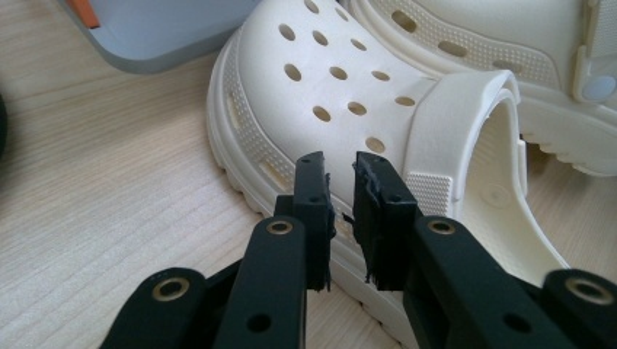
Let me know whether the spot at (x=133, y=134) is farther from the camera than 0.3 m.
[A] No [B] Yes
A
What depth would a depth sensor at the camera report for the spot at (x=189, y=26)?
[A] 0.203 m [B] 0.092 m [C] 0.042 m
A
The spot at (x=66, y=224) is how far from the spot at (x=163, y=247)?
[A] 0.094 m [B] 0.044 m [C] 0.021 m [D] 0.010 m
B
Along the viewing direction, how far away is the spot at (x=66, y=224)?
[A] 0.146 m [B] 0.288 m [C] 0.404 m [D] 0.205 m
A
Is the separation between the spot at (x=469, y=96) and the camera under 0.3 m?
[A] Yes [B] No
A
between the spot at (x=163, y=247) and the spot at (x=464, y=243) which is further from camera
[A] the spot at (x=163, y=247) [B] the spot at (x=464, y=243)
A
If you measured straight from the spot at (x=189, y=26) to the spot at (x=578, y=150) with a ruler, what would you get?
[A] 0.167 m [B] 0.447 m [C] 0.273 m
C
